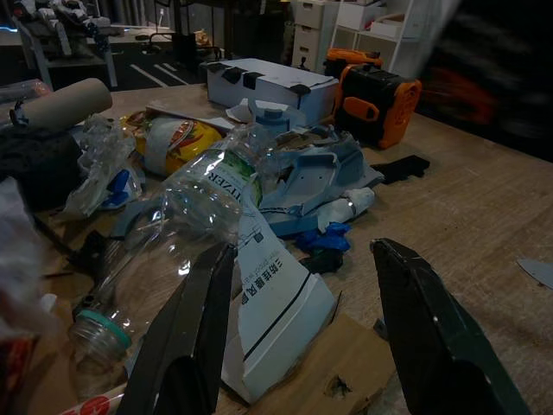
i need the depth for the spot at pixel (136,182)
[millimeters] 288 millimeters
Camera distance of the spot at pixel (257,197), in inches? 10 inches
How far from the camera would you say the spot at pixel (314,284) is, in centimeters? 21 centimeters
